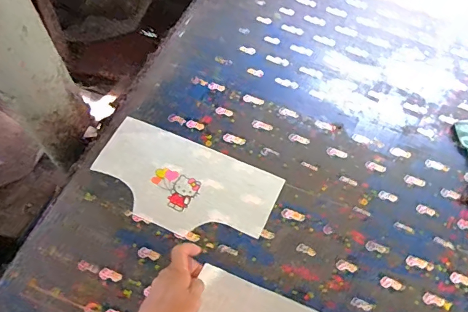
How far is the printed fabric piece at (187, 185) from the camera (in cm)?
70.3
